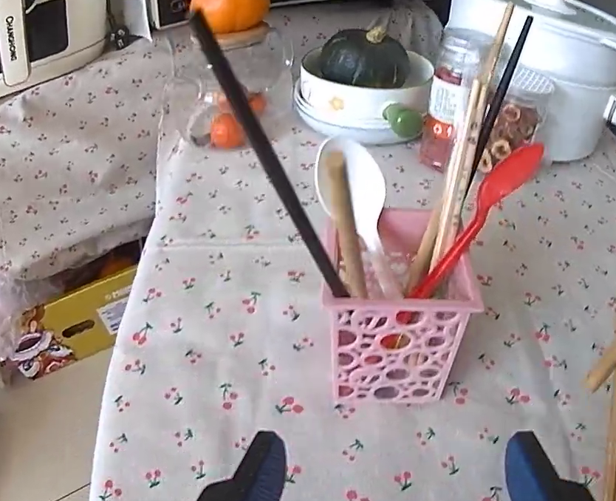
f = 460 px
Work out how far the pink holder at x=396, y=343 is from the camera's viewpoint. Approximately 0.229 meters
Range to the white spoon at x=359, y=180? Approximately 0.242 meters
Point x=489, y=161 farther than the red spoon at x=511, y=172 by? Approximately 0.224 meters
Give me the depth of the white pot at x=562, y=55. Approximately 0.368 meters
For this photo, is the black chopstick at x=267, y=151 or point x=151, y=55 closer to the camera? The black chopstick at x=267, y=151
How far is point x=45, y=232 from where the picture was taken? Approximately 0.557 meters
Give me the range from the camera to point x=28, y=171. Approximately 0.519 meters
